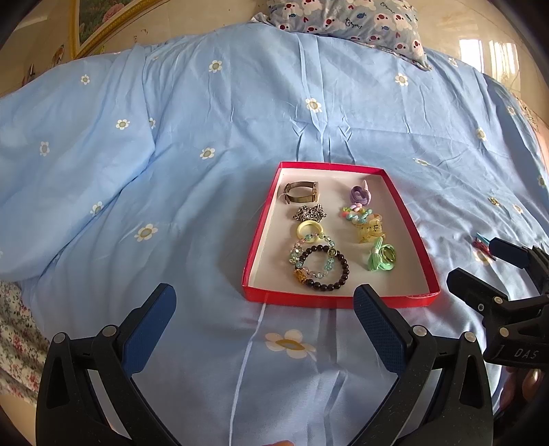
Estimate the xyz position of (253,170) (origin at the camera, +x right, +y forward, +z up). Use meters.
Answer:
(-0.026, 0.475, 0.127)

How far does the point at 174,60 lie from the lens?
519 mm

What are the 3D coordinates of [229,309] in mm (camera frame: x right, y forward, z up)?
(-36, 200, -85)

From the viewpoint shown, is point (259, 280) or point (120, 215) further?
point (120, 215)

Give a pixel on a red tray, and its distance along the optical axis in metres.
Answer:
[254, 247], 0.237 metres

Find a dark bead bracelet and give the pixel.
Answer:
(345, 269)

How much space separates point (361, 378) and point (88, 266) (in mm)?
446

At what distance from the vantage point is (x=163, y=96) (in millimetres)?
577

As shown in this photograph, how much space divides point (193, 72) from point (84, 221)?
1.810 ft

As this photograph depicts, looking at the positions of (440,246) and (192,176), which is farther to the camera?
(192,176)

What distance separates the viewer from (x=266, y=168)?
18.75 inches

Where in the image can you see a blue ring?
(482, 244)

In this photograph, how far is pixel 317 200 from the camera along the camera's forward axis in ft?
1.104

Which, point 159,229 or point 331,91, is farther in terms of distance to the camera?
point 331,91

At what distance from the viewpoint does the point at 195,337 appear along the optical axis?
0.168 metres

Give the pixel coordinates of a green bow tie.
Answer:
[381,257]

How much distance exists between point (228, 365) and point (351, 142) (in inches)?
21.77

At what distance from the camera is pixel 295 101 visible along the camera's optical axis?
49.4 cm

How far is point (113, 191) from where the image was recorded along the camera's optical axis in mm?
473

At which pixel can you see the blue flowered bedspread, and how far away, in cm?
[171,154], 60.5 cm

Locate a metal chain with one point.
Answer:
(308, 213)

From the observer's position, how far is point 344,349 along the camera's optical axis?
0.515ft

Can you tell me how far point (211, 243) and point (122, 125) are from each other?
1.984ft
